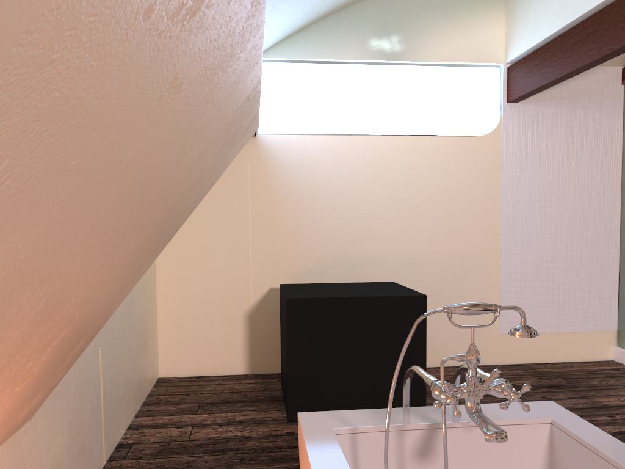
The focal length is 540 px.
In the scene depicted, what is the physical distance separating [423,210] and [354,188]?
24.0 inches

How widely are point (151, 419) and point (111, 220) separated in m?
2.81

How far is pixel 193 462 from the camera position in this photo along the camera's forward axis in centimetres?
280

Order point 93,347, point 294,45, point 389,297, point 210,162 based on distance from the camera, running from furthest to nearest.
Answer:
point 294,45
point 389,297
point 93,347
point 210,162

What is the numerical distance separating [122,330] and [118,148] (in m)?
2.71

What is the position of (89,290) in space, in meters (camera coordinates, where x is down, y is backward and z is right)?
(0.08, -1.17, -0.48)

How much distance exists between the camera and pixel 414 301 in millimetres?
3337

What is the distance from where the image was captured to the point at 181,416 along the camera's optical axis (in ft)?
11.4

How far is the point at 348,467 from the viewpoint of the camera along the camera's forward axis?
1.26 meters

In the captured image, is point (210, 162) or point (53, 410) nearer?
point (210, 162)

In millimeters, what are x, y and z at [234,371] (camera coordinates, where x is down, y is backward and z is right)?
(936, -4388, -631)

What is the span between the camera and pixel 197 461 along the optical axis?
2.81 meters

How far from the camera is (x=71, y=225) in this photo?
726 millimetres

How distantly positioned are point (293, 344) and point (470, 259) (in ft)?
6.44

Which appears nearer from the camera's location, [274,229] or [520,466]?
[520,466]

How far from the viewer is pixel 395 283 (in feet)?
13.3

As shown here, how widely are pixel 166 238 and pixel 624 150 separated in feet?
14.1

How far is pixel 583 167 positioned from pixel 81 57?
486 cm

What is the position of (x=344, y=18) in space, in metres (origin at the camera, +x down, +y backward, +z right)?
(-1.91, -4.35, 0.26)

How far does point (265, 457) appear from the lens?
112 inches

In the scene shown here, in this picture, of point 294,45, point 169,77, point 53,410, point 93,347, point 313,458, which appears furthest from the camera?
point 294,45

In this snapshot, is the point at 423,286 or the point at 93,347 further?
the point at 423,286

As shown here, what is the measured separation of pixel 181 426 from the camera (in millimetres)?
3287
